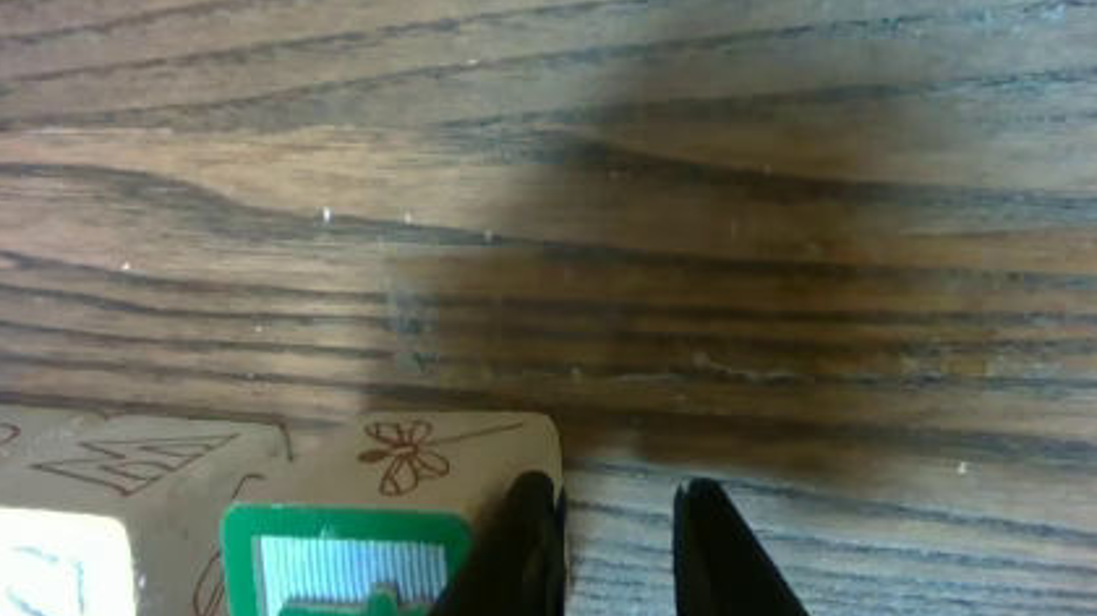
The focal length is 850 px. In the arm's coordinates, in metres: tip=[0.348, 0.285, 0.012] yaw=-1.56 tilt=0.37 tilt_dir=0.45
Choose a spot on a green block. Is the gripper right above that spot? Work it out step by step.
Green block: pixel (348, 583)
Where the gripper would land: (663, 457)
Error right in the picture ~ -0.027 m
Error up in the picture ~ -0.002 m
Picture right, in the arm's axes = (cos(yaw), sin(yaw)) = (cos(-1.56), sin(-1.56)) = (0.011, -1.000)
Picture up, in the arm's axes = (-sin(yaw), cos(yaw)) = (1.000, 0.011)
Move = error right * picture right + error up * picture up = -0.027 * (0.011, -1.000) + (-0.002) * (1.000, 0.011) = (-0.002, 0.027) m
New position = tip + move = (0.348, 0.285) + (-0.002, 0.027) = (0.346, 0.312) m
Length of the move = sqrt((-0.002)**2 + 0.027**2) = 0.027 m
Lined up (within 0.02 m)? 0.027 >= 0.02, so no
